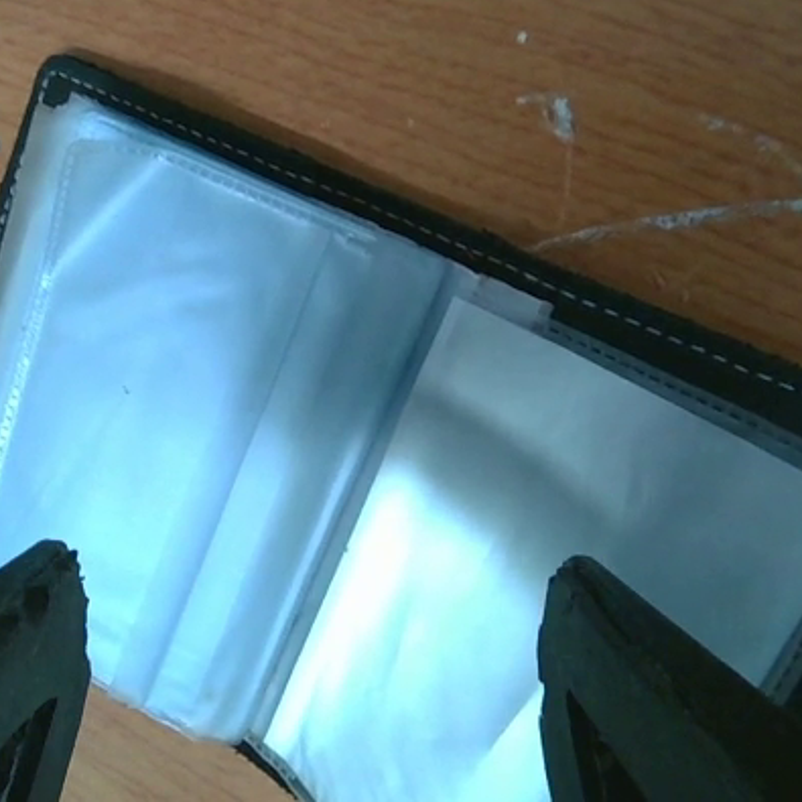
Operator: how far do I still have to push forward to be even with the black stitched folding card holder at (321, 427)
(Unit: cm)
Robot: 3.3 cm
